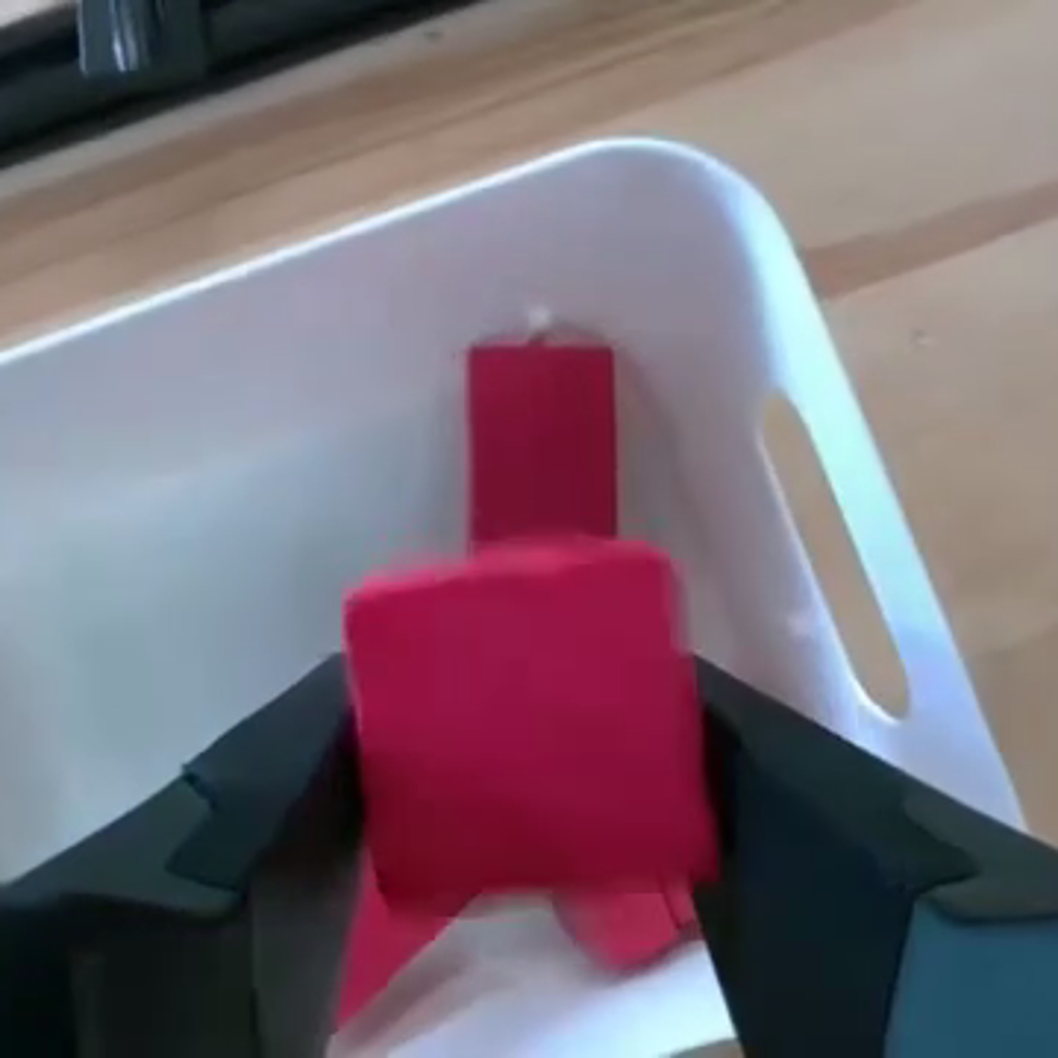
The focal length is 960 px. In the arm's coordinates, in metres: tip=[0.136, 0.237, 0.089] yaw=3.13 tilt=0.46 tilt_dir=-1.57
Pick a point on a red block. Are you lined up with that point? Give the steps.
Red block: pixel (524, 677)
Going straight down, the gripper lands at: (528, 703)
Offset right in the image ≈ -0.002 m
Offset up in the image ≈ 0.004 m
Image right, in the arm's axes = (cos(yaw), sin(yaw)) = (cos(3.13), sin(3.13)) = (-1.000, 0.012)
Image up, in the arm's axes = (-sin(yaw), cos(yaw)) = (-0.012, -1.000)
Move = offset right × image right + offset up × image up = -0.002 × (-1.000, 0.012) + 0.004 × (-0.012, -1.000) = (0.002, -0.004) m
New position = tip + move = (0.136, 0.237) + (0.002, -0.004) = (0.138, 0.233) m
Length of the move = √(0.002² + (-0.004)²) = 0.004 m
Lined up (within 0.02 m)? 0.004 < 0.02, so yes
